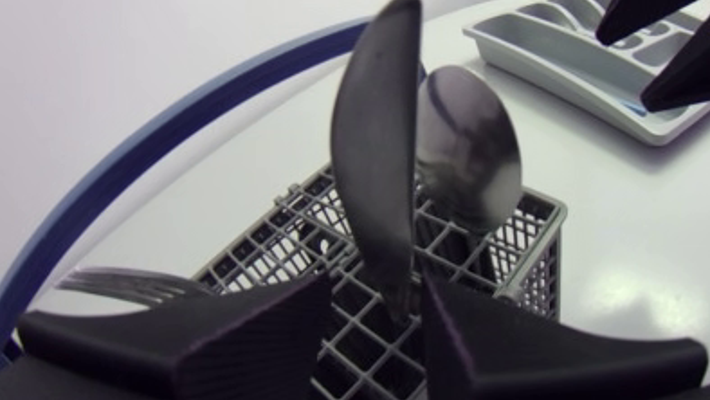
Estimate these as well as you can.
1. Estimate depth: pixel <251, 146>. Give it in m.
0.619 meters
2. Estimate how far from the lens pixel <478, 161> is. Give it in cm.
10.7 centimeters
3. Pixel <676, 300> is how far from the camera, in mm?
206 millimeters
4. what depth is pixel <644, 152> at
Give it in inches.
12.3 inches
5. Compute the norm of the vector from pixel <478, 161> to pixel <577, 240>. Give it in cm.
22.4 centimeters
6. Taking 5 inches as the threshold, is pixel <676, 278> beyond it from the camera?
Yes
